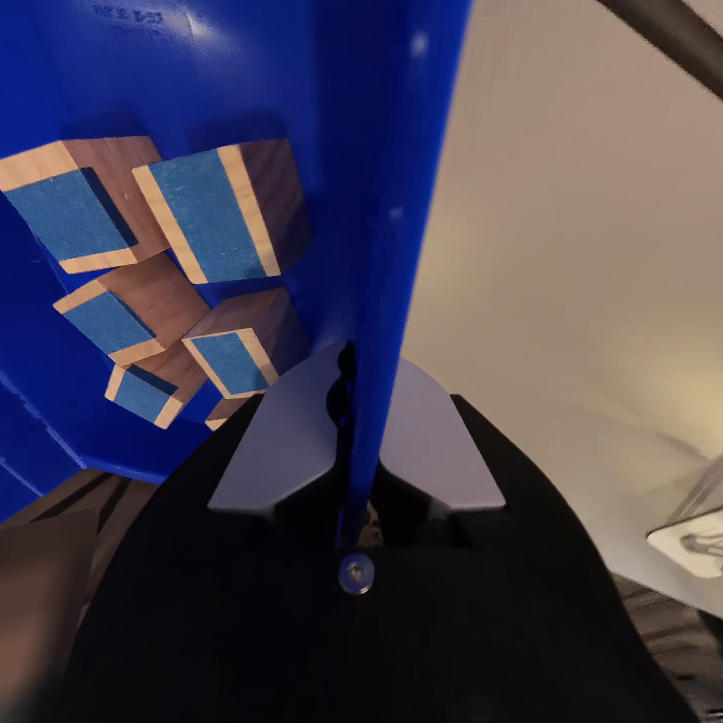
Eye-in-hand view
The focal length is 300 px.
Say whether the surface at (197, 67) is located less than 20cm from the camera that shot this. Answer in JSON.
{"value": true}
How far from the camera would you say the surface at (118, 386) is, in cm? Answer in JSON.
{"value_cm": 15.3}
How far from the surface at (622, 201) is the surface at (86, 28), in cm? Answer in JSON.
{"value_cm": 36.3}
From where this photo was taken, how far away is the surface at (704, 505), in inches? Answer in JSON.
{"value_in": 20.5}
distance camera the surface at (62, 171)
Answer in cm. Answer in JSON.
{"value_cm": 9.4}
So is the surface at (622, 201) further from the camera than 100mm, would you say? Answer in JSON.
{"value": true}
